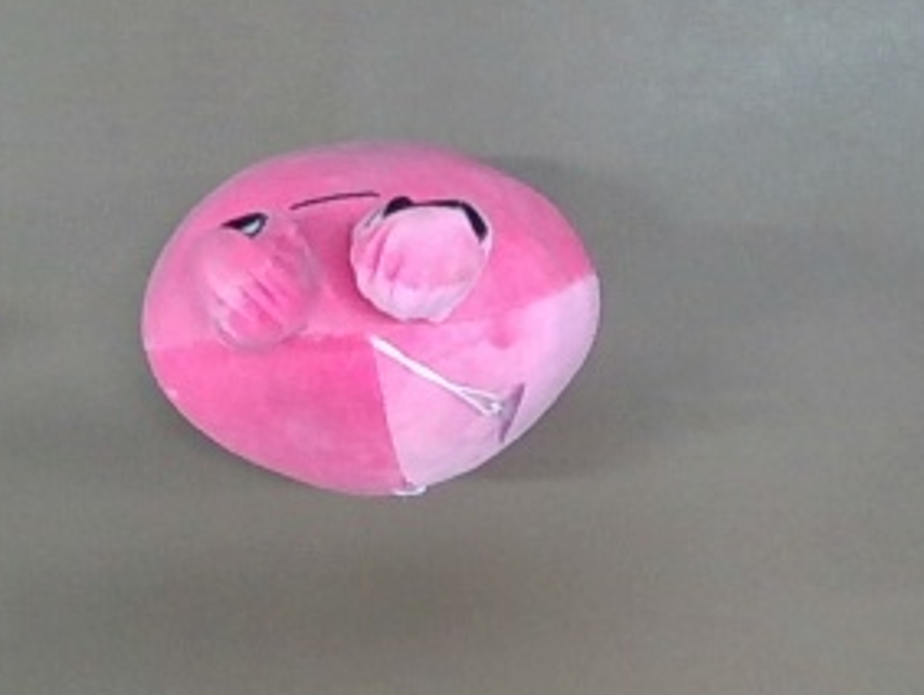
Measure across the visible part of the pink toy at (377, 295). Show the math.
Physical size ≈ 14.8 cm
Edges: (289, 472), (449, 153)
Size in pixels = sqrt((449 - 289)^2 + (472 - 153)^2) = 357 px
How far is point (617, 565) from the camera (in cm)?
63.5
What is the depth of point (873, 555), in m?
0.631
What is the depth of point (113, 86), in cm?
60.4
